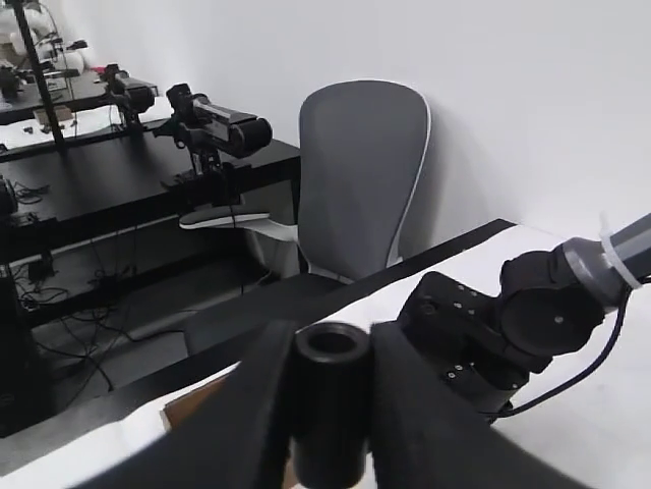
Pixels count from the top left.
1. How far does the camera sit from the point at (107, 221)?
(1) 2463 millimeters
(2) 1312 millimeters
(2)
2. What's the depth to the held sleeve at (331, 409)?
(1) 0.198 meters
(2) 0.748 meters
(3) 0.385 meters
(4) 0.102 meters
(4)
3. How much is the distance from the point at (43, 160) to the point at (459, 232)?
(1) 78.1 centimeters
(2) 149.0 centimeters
(2)
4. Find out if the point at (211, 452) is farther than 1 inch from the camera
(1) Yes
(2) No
(1)
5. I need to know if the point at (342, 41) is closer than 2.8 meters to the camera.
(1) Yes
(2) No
(1)
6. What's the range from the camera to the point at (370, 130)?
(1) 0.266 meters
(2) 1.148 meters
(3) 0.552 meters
(2)
